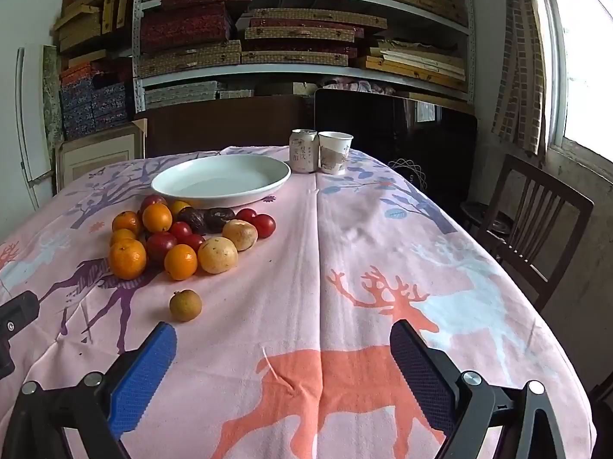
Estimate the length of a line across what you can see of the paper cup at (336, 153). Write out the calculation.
True span ≈ 6.0 cm
Edge pixels: (319, 153), (348, 153)
Apparent span = 348 - 319 = 29 px
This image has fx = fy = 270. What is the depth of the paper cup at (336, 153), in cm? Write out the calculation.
Depth = focal length × true span / apparent span = 270 × 6.0 / 29 = 55.9 cm
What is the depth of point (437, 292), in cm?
24.6
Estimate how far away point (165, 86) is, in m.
1.118
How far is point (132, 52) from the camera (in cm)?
93.0
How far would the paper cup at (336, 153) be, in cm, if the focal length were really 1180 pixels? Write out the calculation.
Depth = focal length × true span / apparent span = 1180 × 6.0 / 29 = 244.1 cm
